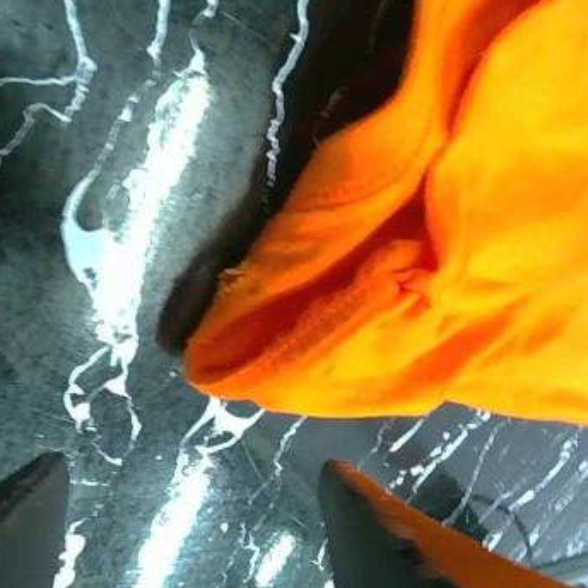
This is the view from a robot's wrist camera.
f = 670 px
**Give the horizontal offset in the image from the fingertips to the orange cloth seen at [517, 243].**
About 4.0 in to the right, I think.

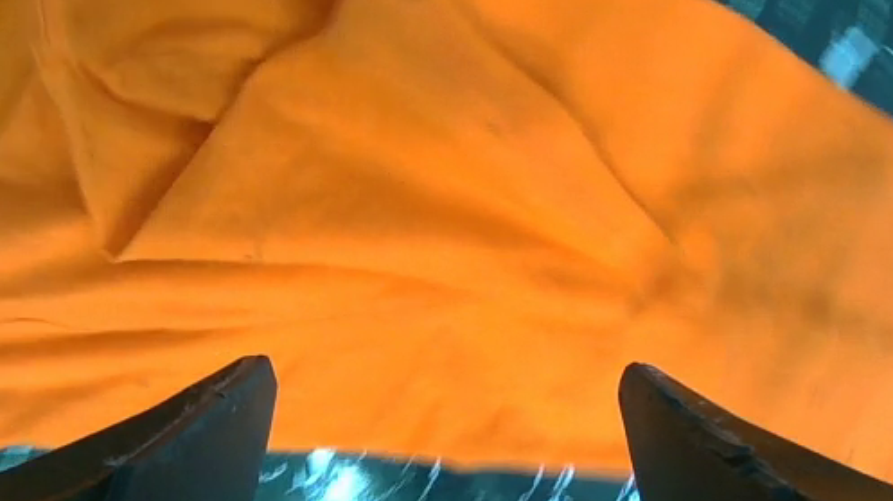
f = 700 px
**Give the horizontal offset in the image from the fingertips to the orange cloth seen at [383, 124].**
About 0.8 in to the left, I think.

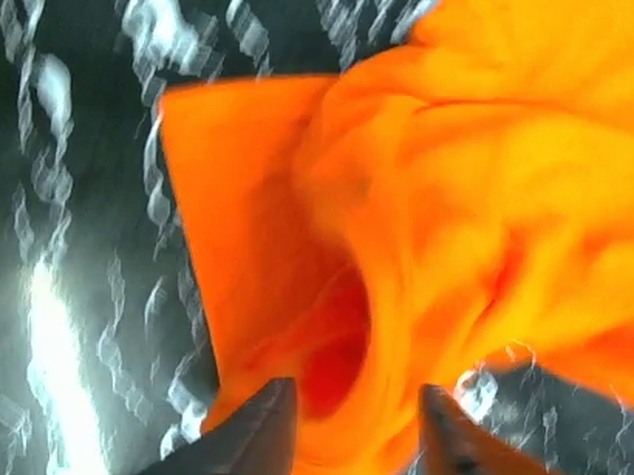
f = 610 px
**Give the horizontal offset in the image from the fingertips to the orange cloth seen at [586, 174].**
About 4.8 in to the right, I think.

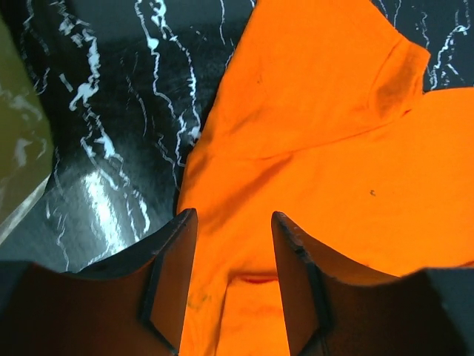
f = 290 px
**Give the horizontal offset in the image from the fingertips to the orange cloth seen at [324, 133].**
About 3.1 in to the right, I think.

